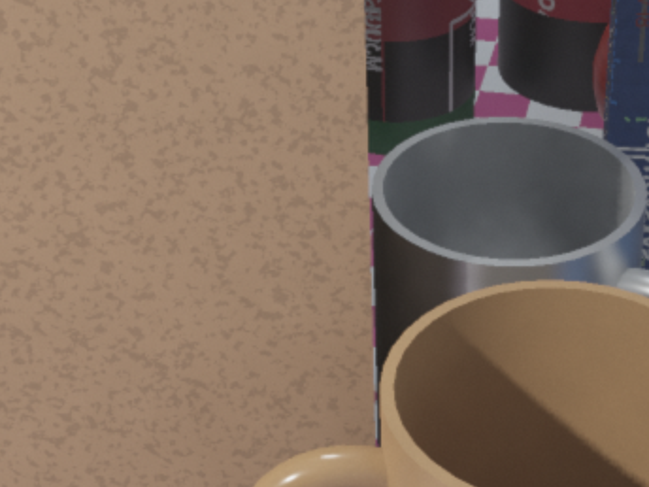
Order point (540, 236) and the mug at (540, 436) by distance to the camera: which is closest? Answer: the mug at (540, 436)
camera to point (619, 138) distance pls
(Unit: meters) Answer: 0.474 m
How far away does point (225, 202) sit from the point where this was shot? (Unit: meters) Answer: 0.378 m
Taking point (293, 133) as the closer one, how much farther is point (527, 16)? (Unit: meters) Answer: 0.273 m
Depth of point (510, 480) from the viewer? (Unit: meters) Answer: 0.431 m
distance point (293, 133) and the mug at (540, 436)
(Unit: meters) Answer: 0.111 m
